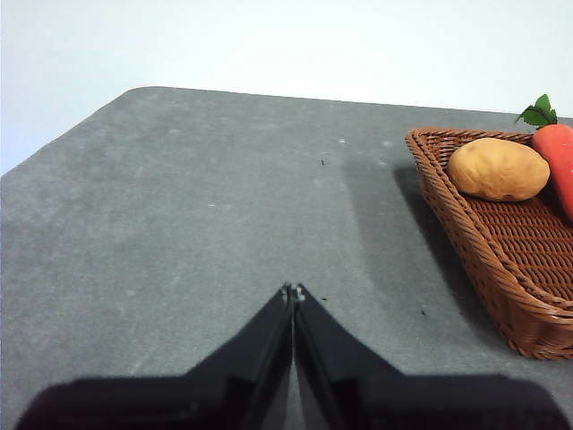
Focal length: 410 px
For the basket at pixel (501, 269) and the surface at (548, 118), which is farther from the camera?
The surface at (548, 118).
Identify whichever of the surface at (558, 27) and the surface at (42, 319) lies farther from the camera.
The surface at (558, 27).
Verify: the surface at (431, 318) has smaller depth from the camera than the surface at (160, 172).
Yes.
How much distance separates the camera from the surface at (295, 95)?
73.1 cm.
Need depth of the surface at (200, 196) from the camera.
41.1 cm.
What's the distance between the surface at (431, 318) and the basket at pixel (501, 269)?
7.0 cm.
